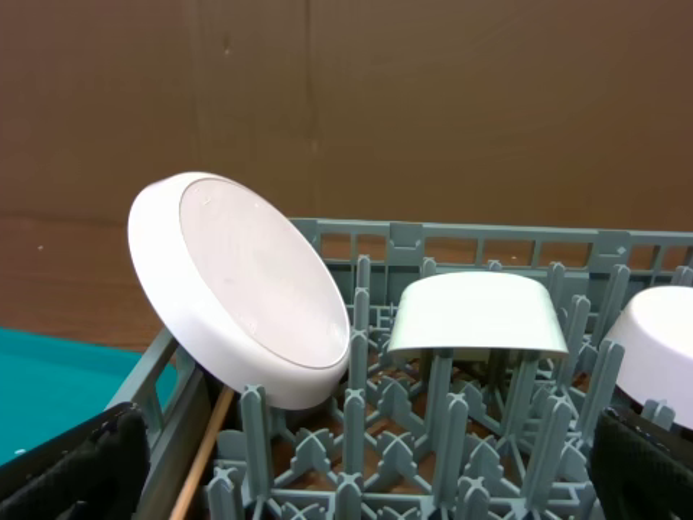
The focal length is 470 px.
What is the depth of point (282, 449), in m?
0.315
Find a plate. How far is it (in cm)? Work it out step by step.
Position in the image: (250, 289)
Edges: (153, 183), (329, 395)
Apparent size = sqrt((329 - 153)**2 + (395 - 183)**2) = 276 px
Physical size ~ 17.2 cm
Depth = focal length * physical size / apparent size = 470 * 17.2 / 276 = 29.3 cm
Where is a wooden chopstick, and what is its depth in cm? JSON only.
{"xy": [207, 442], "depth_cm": 28.7}
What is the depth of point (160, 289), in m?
0.241
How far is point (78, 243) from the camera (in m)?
0.618
